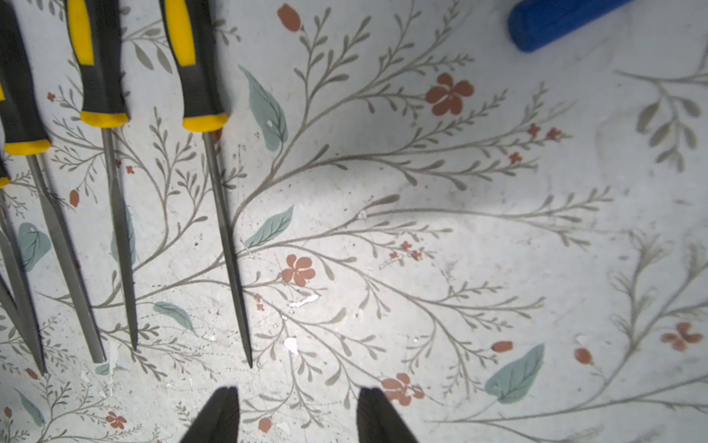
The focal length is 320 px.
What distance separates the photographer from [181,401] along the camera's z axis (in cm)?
17.5

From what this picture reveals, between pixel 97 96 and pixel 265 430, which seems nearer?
pixel 97 96

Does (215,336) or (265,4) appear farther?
(215,336)

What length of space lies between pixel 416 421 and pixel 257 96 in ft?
0.541

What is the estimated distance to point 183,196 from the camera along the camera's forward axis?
139 mm

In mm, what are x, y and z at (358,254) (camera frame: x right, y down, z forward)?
(1, 14, 144)

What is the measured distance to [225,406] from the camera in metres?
0.079

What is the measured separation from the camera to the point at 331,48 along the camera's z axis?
120mm

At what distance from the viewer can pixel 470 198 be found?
0.135 metres

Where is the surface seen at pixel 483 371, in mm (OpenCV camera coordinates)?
(58, 64, 158)

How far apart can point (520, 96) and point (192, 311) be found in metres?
0.170

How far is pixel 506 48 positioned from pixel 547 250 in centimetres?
7.3

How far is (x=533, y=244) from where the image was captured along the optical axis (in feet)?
0.459

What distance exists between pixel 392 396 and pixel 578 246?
102 millimetres

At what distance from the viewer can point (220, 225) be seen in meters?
0.136

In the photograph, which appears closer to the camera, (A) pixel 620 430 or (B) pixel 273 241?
(B) pixel 273 241

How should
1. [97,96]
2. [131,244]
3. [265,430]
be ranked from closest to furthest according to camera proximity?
1. [97,96]
2. [131,244]
3. [265,430]

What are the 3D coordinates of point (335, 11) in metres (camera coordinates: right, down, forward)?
(-0.008, -0.071, 0.117)

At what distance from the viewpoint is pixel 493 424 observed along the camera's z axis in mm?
167

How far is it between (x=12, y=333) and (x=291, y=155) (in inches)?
8.38

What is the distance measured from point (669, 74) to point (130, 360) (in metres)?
0.266

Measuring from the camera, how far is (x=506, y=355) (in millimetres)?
155

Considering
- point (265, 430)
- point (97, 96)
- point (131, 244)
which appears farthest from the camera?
point (265, 430)
